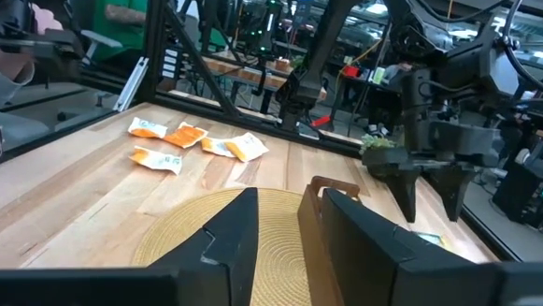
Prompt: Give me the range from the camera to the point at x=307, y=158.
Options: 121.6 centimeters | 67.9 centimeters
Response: 67.9 centimeters

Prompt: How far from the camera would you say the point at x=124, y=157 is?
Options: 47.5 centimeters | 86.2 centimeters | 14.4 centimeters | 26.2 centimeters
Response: 47.5 centimeters

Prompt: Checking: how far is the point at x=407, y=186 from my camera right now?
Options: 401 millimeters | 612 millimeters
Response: 401 millimeters

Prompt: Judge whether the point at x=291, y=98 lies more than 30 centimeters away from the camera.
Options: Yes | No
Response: Yes

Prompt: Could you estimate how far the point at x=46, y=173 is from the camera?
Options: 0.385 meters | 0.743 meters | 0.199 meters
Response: 0.385 meters

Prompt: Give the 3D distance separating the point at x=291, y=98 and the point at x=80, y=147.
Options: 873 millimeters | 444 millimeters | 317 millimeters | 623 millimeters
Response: 444 millimeters

